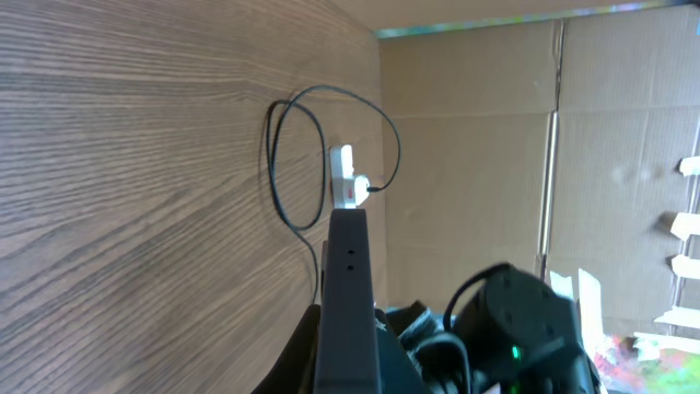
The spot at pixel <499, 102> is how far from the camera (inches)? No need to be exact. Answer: approx. 35in
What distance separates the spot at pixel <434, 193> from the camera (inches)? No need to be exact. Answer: approx. 40in
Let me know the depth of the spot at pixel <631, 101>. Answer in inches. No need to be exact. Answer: approx. 32in
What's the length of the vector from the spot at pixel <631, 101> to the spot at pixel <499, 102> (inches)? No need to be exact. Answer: approx. 11in
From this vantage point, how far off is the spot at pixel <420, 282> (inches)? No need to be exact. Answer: approx. 43in
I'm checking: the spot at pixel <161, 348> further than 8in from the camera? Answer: yes
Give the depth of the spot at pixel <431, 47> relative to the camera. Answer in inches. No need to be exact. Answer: approx. 36in
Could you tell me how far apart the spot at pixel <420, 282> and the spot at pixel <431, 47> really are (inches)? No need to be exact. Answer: approx. 27in
